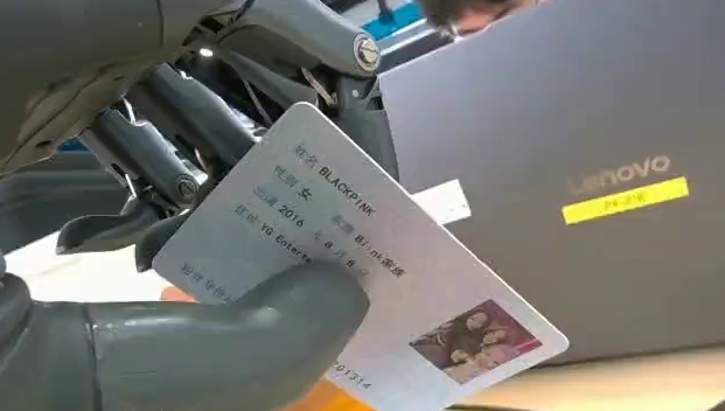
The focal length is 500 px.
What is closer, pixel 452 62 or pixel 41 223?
pixel 452 62

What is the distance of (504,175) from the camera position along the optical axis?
1.234ft

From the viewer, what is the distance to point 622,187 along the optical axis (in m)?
0.350

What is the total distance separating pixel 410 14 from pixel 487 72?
13.277 ft

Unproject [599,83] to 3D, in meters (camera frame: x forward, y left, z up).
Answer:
(0.354, -0.163, 0.083)

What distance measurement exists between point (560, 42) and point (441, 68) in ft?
0.278

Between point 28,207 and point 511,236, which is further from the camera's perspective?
point 28,207

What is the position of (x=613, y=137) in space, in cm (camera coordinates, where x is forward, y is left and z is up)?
(35.1, -17.2, 4.6)

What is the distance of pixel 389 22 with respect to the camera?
4219mm

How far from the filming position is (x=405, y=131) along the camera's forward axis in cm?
40.3

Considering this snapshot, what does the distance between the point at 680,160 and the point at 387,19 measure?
4159 mm

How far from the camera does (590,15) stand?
13.99 inches

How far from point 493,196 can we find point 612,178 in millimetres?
80

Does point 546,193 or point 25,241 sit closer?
point 546,193

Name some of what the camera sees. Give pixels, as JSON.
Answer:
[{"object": "card", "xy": [364, 267]}]

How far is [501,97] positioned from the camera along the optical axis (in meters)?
0.377

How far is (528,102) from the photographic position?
14.56 inches

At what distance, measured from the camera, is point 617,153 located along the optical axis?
1.150 ft
